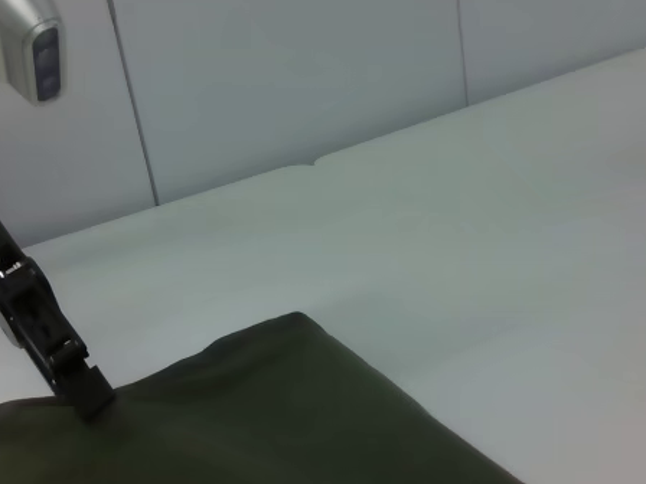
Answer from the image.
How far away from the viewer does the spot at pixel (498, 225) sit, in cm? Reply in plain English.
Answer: I'd say 65.9 cm.
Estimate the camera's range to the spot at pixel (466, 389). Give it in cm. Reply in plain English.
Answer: Depth: 45.8 cm.
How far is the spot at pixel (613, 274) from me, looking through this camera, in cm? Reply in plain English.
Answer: The spot at pixel (613, 274) sits about 55.3 cm away.
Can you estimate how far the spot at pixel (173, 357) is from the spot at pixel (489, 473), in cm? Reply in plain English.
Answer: It comes to 23.1 cm.
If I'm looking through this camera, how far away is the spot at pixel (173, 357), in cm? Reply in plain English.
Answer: Estimated at 54.8 cm.
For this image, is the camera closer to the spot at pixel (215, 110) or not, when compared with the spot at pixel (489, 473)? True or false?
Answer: False.
